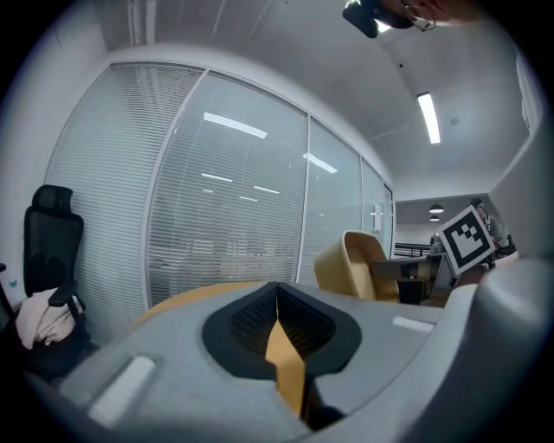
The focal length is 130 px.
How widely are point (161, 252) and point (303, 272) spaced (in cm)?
108.9

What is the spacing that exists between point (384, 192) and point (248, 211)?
3.043 meters

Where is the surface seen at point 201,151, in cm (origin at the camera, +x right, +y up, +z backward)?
(-50.3, 44.9, -73.9)

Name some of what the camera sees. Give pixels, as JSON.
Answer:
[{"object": "container", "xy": [357, 260]}]

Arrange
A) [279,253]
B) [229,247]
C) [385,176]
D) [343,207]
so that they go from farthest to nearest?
[385,176] → [343,207] → [279,253] → [229,247]

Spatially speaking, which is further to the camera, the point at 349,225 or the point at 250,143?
the point at 349,225

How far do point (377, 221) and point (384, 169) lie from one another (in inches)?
58.39

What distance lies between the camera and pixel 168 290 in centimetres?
61.6

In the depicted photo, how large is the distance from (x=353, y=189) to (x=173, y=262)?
2.031m

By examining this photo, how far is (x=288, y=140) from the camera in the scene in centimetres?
108.6

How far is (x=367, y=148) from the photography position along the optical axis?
2013 millimetres

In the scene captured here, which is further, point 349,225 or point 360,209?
point 360,209

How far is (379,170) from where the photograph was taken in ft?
7.429

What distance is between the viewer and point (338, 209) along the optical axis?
1394 millimetres

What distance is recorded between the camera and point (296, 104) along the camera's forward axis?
44.72 inches

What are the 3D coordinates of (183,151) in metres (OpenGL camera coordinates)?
(-0.601, 0.437, -0.682)

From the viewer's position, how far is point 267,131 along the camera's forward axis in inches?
38.63

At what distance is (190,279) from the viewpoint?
2.268ft
